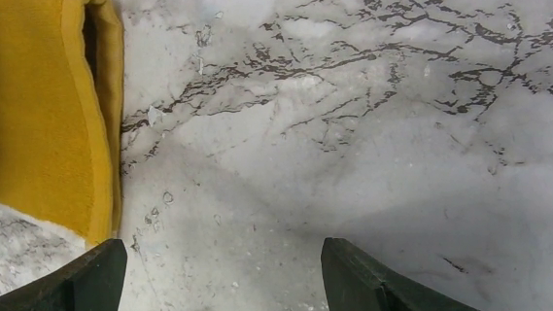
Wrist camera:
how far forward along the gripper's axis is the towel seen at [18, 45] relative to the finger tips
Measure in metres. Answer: Roughly 0.11 metres.
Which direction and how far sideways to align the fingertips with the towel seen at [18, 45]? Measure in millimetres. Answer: 105 millimetres to the left.
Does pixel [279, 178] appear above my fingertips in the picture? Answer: Yes.
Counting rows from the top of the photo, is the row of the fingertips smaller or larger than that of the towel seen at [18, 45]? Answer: Larger.
